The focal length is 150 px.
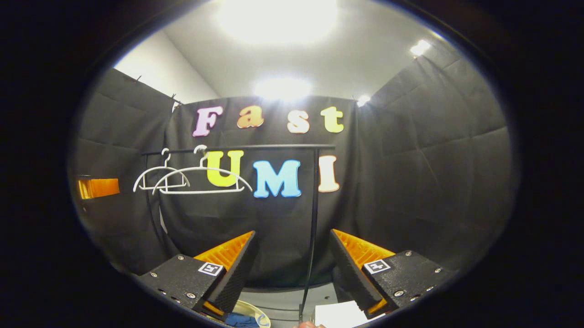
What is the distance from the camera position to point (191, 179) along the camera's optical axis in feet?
3.078

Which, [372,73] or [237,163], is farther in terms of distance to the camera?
[372,73]

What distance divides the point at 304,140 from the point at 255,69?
7.309 feet

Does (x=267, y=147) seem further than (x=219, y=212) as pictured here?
No

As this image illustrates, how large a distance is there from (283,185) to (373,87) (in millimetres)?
3178

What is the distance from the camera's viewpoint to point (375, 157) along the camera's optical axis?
0.910m

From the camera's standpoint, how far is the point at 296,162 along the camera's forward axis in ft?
3.555

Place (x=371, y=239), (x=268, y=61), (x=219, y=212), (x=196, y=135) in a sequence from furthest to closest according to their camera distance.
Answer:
(x=268, y=61), (x=196, y=135), (x=219, y=212), (x=371, y=239)

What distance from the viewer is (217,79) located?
7.096ft

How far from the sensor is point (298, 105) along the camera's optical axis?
1.167 metres

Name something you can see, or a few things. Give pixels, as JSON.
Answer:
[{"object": "white box", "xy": [337, 314]}, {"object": "hamper", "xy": [255, 314]}]

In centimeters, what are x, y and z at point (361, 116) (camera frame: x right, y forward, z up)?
(60.5, 112.2, 51.4)

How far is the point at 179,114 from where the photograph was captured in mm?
1012

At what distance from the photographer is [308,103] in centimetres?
118.1

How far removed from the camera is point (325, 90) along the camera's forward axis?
2836mm

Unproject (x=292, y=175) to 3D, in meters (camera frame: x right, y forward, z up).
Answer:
(-0.005, 1.066, -0.065)

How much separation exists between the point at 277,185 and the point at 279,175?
0.085m

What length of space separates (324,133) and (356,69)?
216.5 centimetres
